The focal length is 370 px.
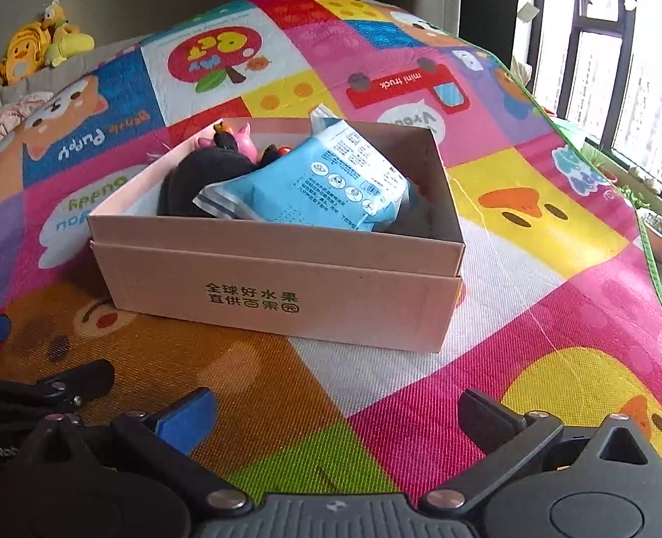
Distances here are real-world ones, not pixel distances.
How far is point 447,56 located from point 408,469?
52.9 centimetres

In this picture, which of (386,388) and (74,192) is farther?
(74,192)

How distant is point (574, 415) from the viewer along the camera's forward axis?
15.3 centimetres

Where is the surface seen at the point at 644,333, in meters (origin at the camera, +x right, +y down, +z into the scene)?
(0.232, 0.041, 0.199)

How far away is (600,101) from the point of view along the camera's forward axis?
6.832 feet

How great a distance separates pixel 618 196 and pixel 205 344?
51.4 cm

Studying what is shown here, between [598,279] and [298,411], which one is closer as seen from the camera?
[298,411]

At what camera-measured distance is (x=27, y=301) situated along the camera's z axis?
22.0 cm

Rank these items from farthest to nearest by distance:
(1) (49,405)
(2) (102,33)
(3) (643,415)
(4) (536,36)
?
(4) (536,36) → (2) (102,33) → (3) (643,415) → (1) (49,405)

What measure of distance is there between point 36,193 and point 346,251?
0.399 meters

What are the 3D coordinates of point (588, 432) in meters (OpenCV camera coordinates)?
(0.069, 0.042, 0.074)

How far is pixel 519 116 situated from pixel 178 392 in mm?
536

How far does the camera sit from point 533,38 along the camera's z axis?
2651mm

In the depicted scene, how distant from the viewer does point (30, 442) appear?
0.195ft

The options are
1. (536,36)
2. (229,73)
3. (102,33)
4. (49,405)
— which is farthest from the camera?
(536,36)

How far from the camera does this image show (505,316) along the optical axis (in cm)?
21.3

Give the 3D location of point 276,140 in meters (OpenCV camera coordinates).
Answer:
(-0.051, -0.122, 0.334)

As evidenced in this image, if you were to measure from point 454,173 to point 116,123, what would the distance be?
414mm

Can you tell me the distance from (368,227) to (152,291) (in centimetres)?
12.6

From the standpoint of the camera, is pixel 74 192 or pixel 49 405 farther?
pixel 74 192

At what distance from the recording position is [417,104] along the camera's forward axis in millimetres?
436

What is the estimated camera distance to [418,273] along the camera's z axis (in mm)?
166

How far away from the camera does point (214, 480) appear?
5.9 centimetres
